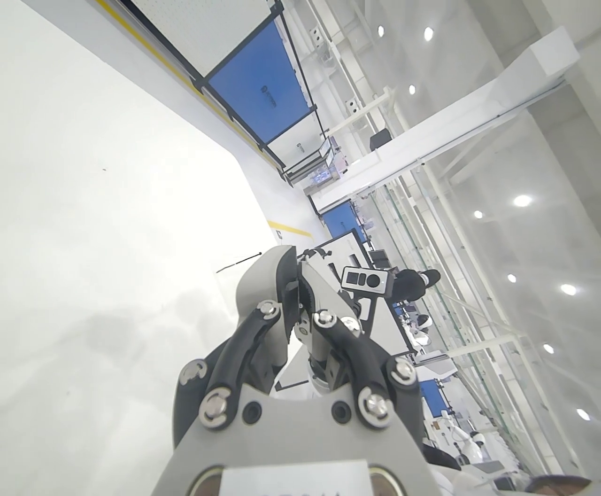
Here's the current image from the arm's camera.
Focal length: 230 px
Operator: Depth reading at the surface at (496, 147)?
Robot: 2.56 meters
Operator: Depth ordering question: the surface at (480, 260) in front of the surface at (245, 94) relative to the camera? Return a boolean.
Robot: False
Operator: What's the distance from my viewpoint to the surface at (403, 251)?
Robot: 4.40 meters
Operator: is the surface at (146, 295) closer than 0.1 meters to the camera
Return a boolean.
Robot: False
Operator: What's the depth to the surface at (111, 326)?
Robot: 0.19 meters
